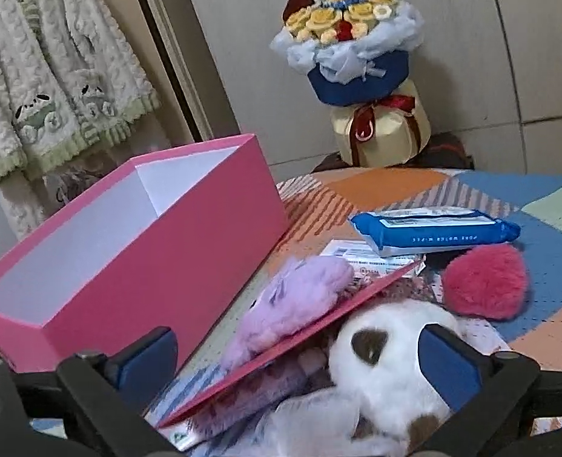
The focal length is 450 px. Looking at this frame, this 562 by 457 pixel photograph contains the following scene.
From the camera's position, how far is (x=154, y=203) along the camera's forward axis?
0.577 meters

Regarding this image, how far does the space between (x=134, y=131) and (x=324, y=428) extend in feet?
4.010

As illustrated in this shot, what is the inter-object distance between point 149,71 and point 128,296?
3.787ft

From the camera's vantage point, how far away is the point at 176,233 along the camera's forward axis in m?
0.350

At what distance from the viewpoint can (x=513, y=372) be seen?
0.080 meters

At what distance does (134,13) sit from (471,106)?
976 millimetres

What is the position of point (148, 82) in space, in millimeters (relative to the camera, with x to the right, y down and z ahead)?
(-376, -409, 1193)

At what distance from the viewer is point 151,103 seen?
47.26 inches

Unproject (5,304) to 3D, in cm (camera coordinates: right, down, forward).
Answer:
(-28.2, 7.7, 39.8)

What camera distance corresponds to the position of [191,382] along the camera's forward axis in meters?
0.329

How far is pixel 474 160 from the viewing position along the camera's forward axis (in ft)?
3.289

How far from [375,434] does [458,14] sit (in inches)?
36.03

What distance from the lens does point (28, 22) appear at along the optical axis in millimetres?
961

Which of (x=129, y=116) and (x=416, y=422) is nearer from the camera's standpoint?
(x=416, y=422)

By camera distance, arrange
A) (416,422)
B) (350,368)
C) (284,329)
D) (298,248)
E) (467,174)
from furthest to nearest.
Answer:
(467,174) > (298,248) > (284,329) > (350,368) > (416,422)

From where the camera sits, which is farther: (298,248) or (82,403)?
(298,248)

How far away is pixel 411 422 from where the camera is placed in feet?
0.657
